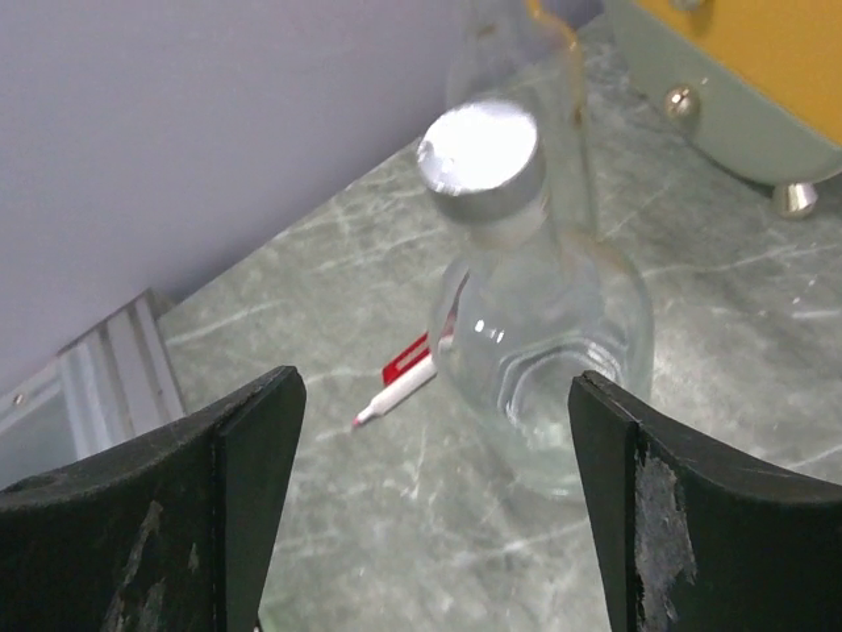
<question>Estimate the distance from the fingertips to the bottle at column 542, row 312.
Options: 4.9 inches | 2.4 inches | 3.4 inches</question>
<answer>2.4 inches</answer>
